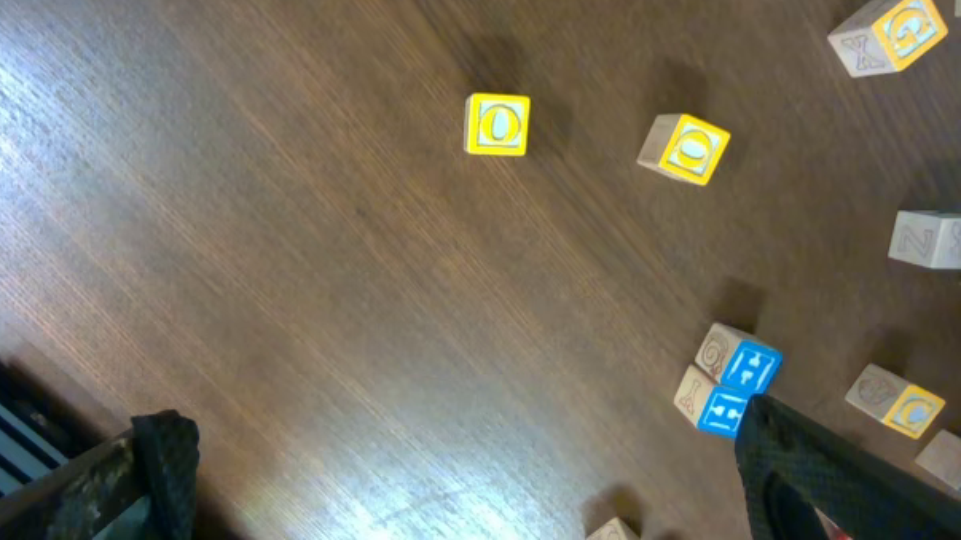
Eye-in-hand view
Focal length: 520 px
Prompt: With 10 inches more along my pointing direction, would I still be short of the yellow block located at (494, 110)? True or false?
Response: false

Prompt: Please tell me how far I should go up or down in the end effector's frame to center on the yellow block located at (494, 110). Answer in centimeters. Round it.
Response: 2 centimeters up

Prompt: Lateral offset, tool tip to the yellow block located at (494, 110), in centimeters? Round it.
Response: 2 centimeters right

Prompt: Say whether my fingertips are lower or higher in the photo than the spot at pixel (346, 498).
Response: higher

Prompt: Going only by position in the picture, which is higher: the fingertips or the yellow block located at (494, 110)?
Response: the yellow block located at (494, 110)

